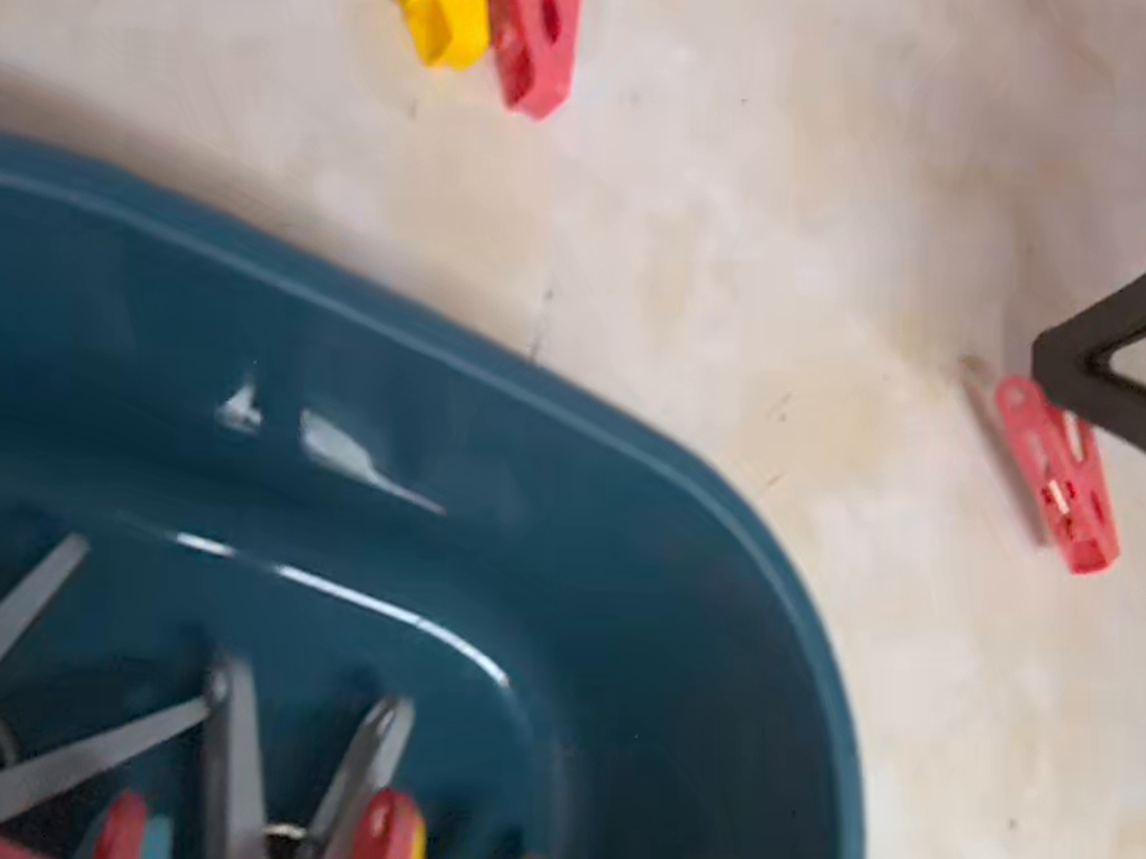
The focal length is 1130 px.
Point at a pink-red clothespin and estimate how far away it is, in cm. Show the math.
Position in the image: (1047, 440)
Opposite edges: (1022, 376), (1108, 565)
Size in pixels = sqrt((1108 - 1022)^2 + (565 - 376)^2) = 208 px
True size: about 5.7 cm
Distance = focal length * true size / size in pixels = 1130 * 5.7 / 208 = 31.0 cm
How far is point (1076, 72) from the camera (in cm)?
38.3
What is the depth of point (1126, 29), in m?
0.415
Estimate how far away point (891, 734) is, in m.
0.269
